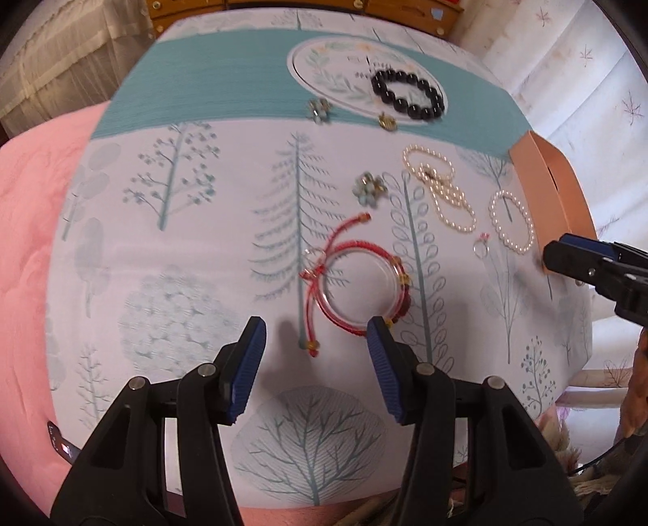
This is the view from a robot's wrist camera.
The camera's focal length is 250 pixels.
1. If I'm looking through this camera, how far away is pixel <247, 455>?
about 11.8 centimeters
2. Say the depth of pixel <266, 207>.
about 16.6 centimeters
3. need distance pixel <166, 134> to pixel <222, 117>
about 5.4 centimeters
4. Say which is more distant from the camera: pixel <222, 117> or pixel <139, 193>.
pixel <222, 117>
